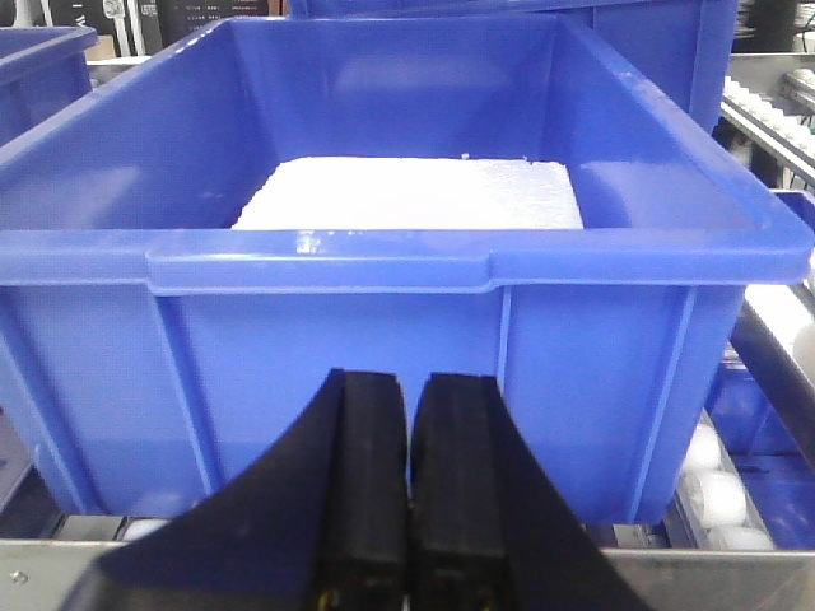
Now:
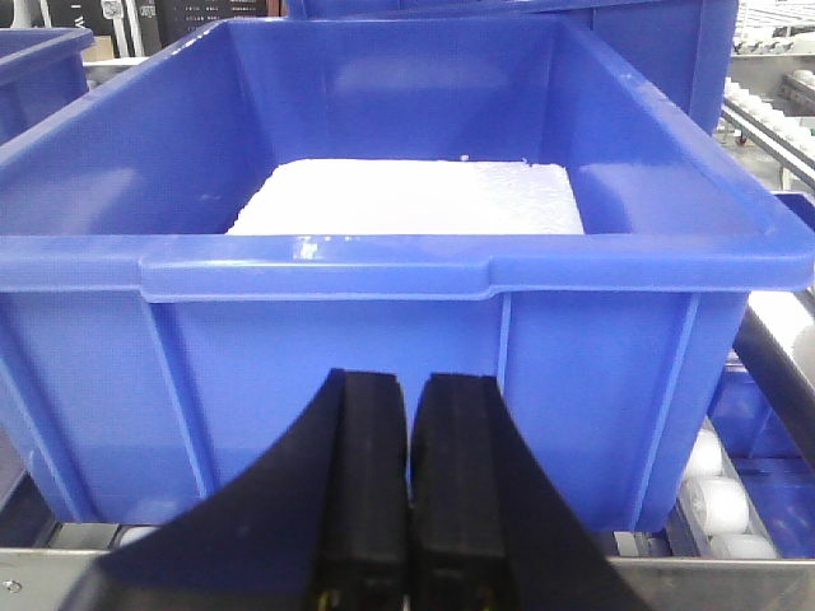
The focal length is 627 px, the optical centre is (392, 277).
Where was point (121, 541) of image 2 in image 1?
[126, 533]
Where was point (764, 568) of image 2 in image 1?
[762, 560]
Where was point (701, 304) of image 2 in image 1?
[698, 298]
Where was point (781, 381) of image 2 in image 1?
[779, 377]
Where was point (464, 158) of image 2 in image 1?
[464, 156]
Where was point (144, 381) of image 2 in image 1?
[149, 374]
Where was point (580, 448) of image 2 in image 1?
[579, 441]
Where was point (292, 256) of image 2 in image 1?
[296, 250]
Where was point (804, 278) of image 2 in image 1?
[800, 270]
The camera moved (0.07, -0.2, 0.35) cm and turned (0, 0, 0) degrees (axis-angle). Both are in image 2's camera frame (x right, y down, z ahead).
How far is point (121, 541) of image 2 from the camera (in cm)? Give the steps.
Match in image 1: (126, 533)
Lens distortion: small
Without the rotation = (126, 533) rotated by (0, 0, 0) degrees = (126, 533)
Shift in y = 533 - 541 = -8 px, too small to triangulate
Estimated depth: about 33.3 cm
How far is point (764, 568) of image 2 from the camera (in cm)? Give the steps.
Match in image 1: (762, 560)
Lens distortion: small
Without the rotation = (762, 560) rotated by (0, 0, 0) degrees = (762, 560)
Shift in y = 560 - 568 = -8 px, too small to triangulate
Estimated depth: about 26.5 cm
